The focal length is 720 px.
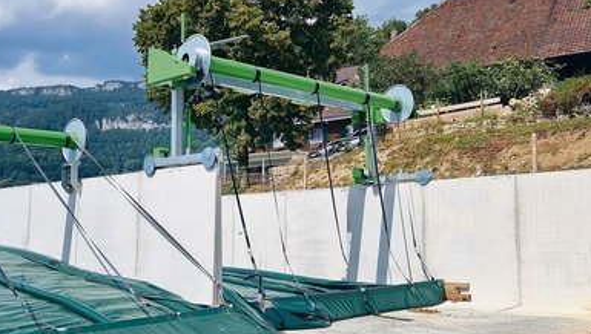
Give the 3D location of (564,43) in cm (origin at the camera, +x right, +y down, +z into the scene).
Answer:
(935, -431, 2528)

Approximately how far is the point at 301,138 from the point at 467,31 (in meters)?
10.6

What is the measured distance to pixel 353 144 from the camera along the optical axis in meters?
21.9

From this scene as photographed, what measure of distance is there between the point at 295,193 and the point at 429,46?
59.3 feet

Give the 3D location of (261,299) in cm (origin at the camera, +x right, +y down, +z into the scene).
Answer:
(-43, 169, 921)

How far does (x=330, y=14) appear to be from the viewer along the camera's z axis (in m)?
24.6

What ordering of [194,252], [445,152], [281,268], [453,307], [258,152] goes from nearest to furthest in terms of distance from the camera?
[194,252] < [453,307] < [281,268] < [445,152] < [258,152]

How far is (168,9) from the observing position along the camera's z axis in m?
23.4

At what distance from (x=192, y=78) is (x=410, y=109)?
4966 millimetres

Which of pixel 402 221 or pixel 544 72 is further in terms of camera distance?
pixel 544 72

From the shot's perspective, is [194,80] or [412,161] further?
[412,161]

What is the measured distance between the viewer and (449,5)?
112 feet

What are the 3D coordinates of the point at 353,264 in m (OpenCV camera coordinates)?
(1.11, 1.85, 13.75)

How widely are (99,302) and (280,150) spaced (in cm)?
2155

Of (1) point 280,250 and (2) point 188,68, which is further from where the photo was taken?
(1) point 280,250

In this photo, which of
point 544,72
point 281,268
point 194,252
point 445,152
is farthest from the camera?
point 544,72

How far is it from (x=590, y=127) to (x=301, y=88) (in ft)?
26.6

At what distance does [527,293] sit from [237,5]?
46.5ft

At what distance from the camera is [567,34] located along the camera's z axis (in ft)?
84.9

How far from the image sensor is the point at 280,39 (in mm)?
22276

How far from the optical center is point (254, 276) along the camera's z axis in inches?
473

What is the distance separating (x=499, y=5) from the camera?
31416mm

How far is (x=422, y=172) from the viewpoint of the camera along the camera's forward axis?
42.1 feet
